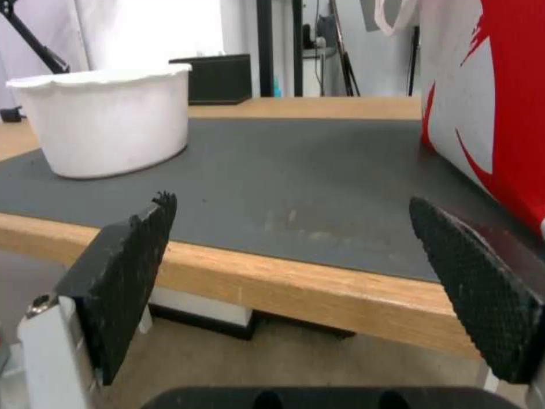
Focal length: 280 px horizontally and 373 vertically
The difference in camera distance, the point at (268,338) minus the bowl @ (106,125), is eighty-seven centimetres.
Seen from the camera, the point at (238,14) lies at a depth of ninety-three centimetres.
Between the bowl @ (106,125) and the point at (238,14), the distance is seventy-three centimetres.
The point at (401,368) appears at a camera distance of one hundred six centimetres.
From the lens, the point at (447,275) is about ten centimetres away.
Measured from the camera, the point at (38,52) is eighty-two centimetres away.
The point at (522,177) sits nineteen centimetres from the camera.
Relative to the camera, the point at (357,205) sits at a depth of twenty-eight centimetres.
